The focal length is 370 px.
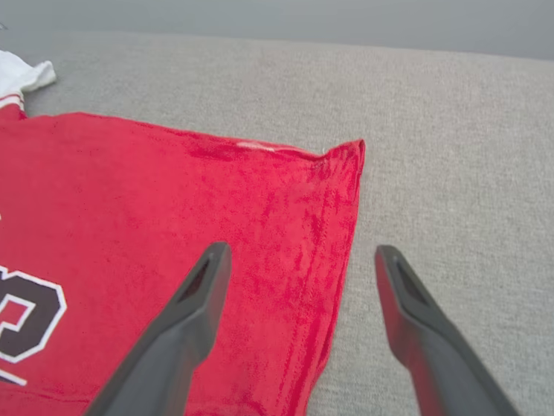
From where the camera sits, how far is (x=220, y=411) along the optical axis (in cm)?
16.4

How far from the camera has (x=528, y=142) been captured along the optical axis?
258 mm

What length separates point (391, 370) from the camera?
0.559ft

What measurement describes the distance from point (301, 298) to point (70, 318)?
126 millimetres

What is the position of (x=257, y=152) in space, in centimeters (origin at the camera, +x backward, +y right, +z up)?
(-25.6, -1.4, 3.9)

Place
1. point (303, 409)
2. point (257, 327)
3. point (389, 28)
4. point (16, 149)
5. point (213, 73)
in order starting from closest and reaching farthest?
point (303, 409)
point (257, 327)
point (16, 149)
point (213, 73)
point (389, 28)

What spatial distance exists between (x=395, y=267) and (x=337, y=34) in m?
0.564

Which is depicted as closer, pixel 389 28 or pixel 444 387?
pixel 444 387

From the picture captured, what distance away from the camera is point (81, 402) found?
0.174 m

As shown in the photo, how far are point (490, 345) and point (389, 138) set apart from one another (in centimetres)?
15.2

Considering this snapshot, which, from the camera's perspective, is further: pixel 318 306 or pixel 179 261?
pixel 179 261

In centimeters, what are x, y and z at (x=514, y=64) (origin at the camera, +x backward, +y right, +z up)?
(-34.2, 22.6, 13.7)

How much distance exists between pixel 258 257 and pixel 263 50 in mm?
247

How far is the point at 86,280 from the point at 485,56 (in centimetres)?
39.4

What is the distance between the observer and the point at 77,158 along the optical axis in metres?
0.268

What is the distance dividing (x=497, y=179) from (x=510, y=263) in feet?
0.212

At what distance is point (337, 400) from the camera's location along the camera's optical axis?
0.543 feet

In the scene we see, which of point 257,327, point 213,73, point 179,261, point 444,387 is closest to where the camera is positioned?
point 444,387

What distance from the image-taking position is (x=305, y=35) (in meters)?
0.591

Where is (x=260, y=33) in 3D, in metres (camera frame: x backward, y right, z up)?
(-0.609, -0.027, 0.286)

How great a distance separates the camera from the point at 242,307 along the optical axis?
0.191 m

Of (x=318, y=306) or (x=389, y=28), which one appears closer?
(x=318, y=306)

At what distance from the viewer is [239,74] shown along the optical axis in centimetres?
33.5
